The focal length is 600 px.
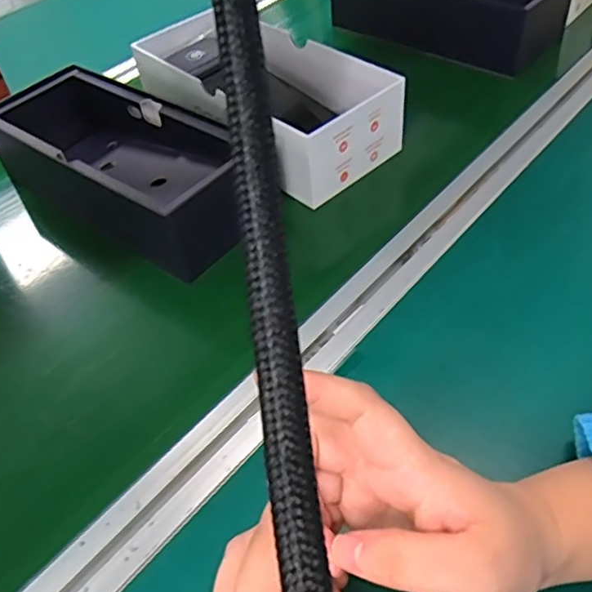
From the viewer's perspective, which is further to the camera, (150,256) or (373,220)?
(373,220)

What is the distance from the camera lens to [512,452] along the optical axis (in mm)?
352

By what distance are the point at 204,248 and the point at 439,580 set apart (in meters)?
0.31

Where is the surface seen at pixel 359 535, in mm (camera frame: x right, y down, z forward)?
(26, 98, 244)

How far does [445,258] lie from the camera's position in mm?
463

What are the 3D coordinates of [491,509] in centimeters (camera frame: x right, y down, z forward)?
(7.7, 8.4, 23.5)

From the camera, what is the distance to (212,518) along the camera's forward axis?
342mm

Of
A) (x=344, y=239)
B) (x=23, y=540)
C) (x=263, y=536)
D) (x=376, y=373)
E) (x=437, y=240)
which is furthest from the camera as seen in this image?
(x=23, y=540)

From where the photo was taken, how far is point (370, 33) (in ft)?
2.43

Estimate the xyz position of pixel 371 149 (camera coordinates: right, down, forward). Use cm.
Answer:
(6.7, -13.1, 53.0)

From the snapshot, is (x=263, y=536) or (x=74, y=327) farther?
(x=74, y=327)

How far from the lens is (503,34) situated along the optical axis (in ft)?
2.02

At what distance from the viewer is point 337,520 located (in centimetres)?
26.9

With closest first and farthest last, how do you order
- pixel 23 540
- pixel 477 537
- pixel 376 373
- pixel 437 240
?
pixel 477 537, pixel 376 373, pixel 437 240, pixel 23 540

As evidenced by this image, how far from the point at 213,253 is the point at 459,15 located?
0.40 metres

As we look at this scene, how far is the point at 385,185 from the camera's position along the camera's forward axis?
1.913 feet

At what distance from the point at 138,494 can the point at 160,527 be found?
0.083 feet

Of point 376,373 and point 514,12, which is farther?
point 514,12

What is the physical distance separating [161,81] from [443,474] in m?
0.49

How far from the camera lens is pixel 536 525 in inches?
9.88

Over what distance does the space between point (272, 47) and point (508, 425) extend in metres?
0.44

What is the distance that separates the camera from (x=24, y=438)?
0.84m

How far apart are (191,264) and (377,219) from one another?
0.22 meters
